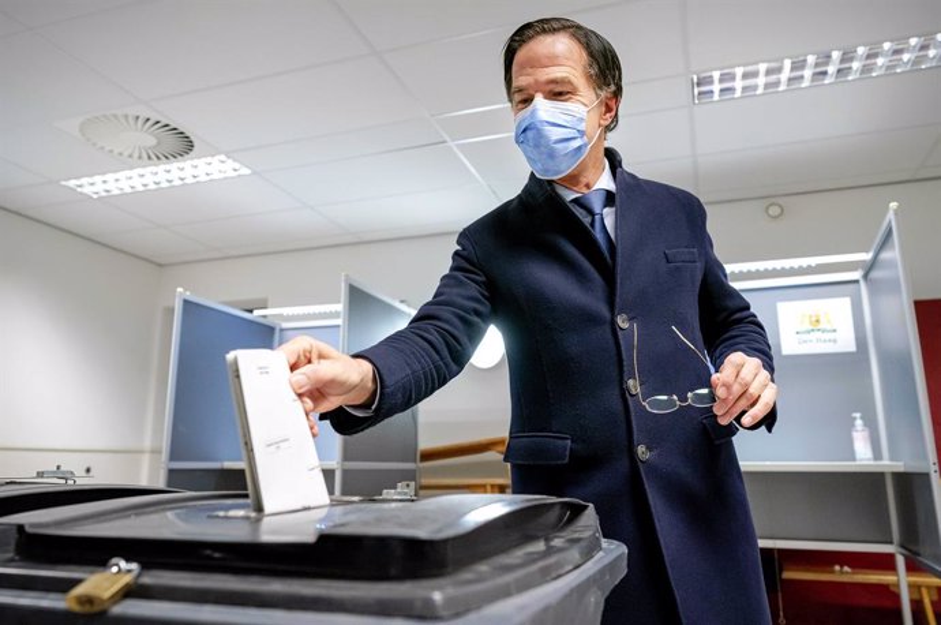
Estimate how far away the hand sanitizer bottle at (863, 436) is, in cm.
311.1
